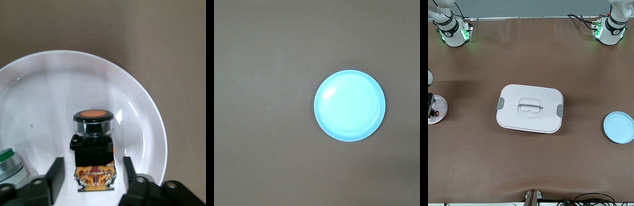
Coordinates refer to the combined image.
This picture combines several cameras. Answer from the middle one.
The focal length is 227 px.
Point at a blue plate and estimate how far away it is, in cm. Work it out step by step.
Position in the image: (349, 106)
Edges: (314, 105), (385, 105)
Apparent size = 385 - 314 = 71 px
Actual size ≈ 18.7 cm
Depth = focal length · actual size / apparent size = 227 · 18.7 / 71 = 59.8 cm
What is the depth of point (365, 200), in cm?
63.8
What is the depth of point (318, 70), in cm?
60.1
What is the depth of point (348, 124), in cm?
60.7
